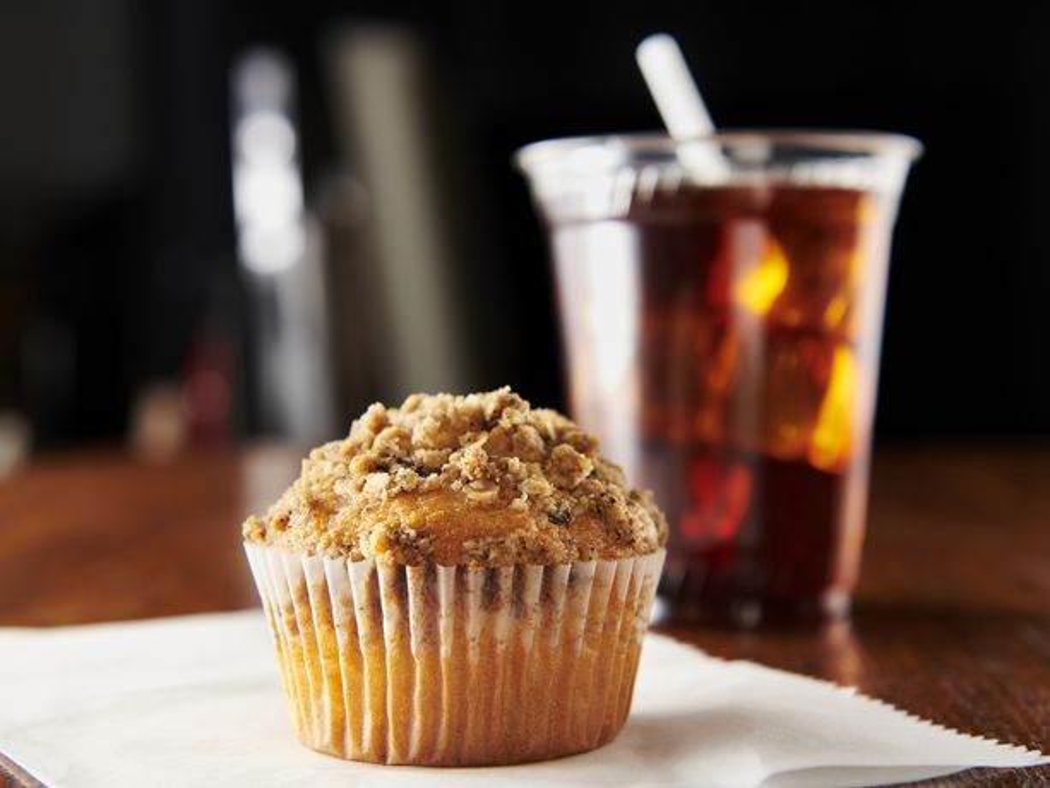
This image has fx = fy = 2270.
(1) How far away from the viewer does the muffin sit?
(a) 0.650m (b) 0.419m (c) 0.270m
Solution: (b) 0.419m
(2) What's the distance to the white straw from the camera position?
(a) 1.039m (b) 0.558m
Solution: (b) 0.558m
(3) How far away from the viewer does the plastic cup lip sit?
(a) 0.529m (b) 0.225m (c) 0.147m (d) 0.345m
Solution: (a) 0.529m
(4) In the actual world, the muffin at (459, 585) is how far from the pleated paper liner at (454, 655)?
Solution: 0.015m
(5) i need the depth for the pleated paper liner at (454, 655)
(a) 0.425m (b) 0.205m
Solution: (a) 0.425m
